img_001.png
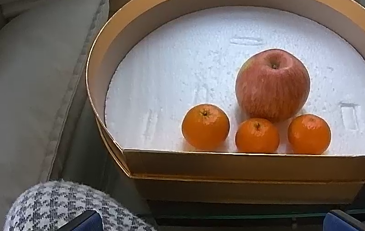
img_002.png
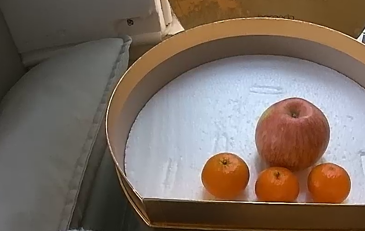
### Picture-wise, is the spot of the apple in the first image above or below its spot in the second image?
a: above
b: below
a: above

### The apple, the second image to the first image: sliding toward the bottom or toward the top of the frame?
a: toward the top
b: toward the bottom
a: toward the top

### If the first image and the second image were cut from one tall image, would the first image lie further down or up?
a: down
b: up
a: down

